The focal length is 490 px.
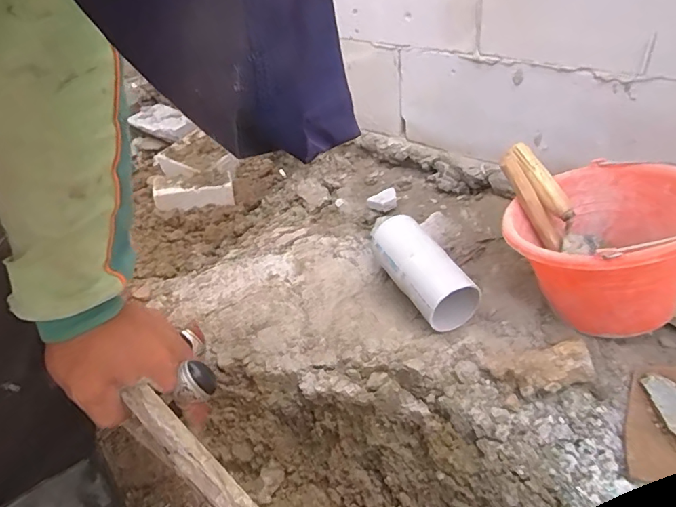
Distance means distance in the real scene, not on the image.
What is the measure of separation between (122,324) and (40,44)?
0.207m

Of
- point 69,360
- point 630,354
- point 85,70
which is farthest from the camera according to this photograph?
point 630,354

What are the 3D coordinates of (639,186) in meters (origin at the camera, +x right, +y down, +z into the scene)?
(0.427, -0.096, 0.701)

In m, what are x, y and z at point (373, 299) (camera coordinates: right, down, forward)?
(0.060, 0.077, 0.822)

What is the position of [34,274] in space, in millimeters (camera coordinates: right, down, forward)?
(-212, 14, 345)

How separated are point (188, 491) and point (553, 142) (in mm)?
855

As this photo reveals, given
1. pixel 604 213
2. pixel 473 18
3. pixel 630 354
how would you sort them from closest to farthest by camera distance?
1. pixel 630 354
2. pixel 604 213
3. pixel 473 18

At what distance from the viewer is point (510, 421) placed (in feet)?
1.995

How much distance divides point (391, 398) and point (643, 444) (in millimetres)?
295

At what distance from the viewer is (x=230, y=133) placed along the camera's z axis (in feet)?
0.598

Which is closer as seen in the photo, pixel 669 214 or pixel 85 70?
pixel 85 70

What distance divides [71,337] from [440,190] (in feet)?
2.680

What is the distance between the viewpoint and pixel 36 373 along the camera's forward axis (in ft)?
1.454

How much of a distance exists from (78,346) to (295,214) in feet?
2.427

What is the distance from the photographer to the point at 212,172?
4.267ft

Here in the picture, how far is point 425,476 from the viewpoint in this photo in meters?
0.648

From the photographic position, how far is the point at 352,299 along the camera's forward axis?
81.6 cm

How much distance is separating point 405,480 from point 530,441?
17.8 cm

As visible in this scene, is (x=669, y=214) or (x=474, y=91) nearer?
(x=669, y=214)

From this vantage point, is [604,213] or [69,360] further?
[604,213]

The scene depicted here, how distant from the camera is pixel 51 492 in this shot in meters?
0.527

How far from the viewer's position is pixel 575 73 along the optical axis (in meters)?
0.795

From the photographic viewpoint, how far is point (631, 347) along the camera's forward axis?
2.188 ft
